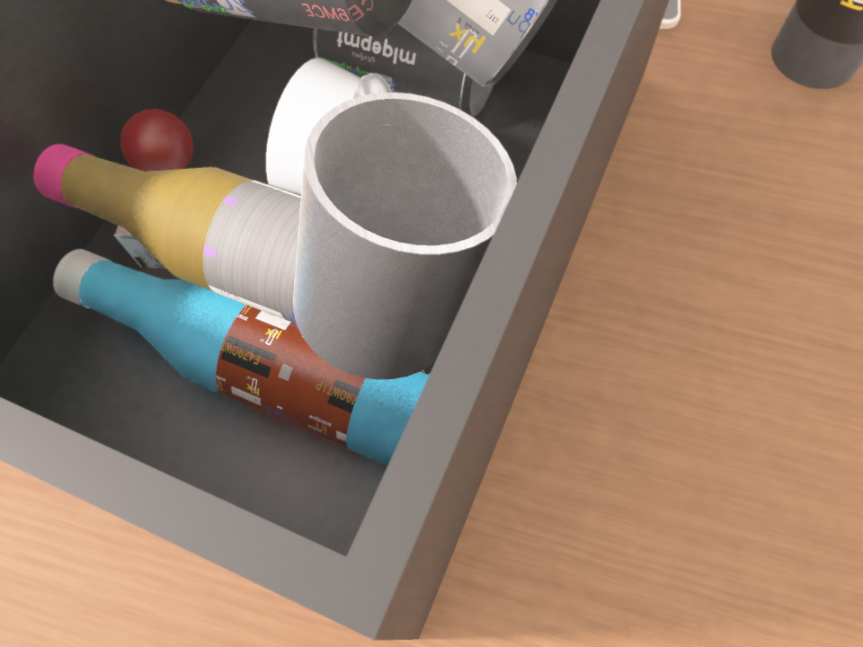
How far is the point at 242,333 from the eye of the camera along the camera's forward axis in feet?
1.137

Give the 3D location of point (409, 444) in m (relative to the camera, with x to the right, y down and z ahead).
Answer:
(-0.005, 0.028, 0.161)

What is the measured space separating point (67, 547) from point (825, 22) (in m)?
0.549

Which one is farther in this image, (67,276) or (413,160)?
(67,276)

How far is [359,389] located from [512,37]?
0.193 metres

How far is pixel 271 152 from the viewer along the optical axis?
1.132 ft

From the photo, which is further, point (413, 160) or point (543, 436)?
point (543, 436)

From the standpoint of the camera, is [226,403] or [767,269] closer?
[226,403]

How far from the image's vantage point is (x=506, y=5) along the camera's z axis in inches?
13.43

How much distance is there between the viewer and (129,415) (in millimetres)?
393

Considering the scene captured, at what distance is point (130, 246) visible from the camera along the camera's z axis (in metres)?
0.409

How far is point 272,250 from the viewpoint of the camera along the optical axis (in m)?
0.313

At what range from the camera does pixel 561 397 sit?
39.4 cm

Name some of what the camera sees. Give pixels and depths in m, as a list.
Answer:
- mug (400, 197): 0.274 m
- bottle (245, 355): 0.344 m

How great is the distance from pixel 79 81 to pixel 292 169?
14.7 centimetres

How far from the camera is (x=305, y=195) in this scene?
214 mm

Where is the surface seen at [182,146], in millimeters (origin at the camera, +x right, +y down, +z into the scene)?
(-144, -103, 400)

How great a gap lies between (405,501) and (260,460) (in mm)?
244
